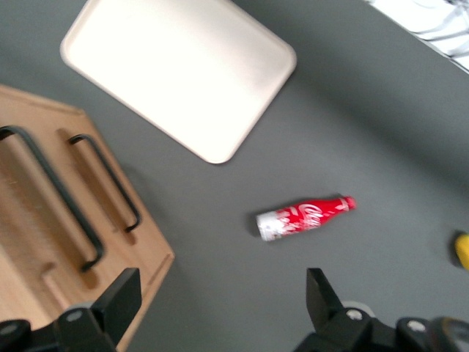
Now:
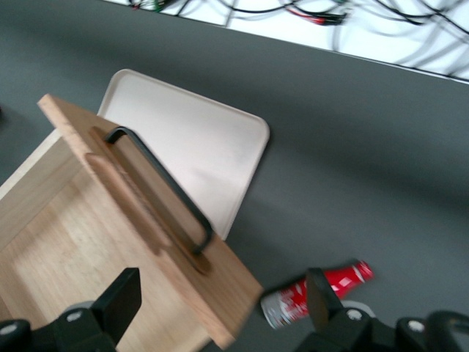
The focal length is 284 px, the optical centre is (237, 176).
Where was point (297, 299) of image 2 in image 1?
[291, 218]
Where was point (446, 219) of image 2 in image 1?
[414, 173]
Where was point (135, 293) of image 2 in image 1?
on the gripper
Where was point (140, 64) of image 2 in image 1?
out of view
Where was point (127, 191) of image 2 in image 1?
moved
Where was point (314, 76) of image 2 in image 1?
[347, 21]
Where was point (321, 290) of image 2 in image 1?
on the gripper
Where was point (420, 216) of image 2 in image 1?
[397, 168]
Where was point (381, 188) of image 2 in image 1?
[375, 139]
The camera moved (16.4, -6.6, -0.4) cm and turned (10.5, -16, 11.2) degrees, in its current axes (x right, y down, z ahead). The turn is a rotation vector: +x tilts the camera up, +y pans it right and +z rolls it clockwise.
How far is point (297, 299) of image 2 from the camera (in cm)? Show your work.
In image 1: (291, 218)
Lens distortion: small
With the camera's turn undone = (291, 218) rotated by (-10.5, 16, -11.2) degrees = (399, 259)
Shift in x = 399 - 297 = 102 px
Pixels from centre = 399 - 237 = 162 px
Depth = (focal length × move right - pixels from centre × move ahead) / shift = (284 × 16.4 - 162 × (-0.4)) / 102 = (4657.6 - (-64.8)) / 102 = 4722.4 / 102 = 46.3 cm
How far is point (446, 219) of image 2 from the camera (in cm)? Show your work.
In image 1: (414, 173)
Lens distortion: small
With the camera's turn undone = (414, 173) rotated by (-10.5, 16, -11.2) degrees = (552, 179)
Shift in x = 552 - 446 = 106 px
Pixels from centre = 552 - 237 = 315 px
Depth = (focal length × move right - pixels from centre × move ahead) / shift = (284 × 16.4 - 315 × (-0.4)) / 106 = (4657.6 - (-126)) / 106 = 4783.6 / 106 = 45.1 cm
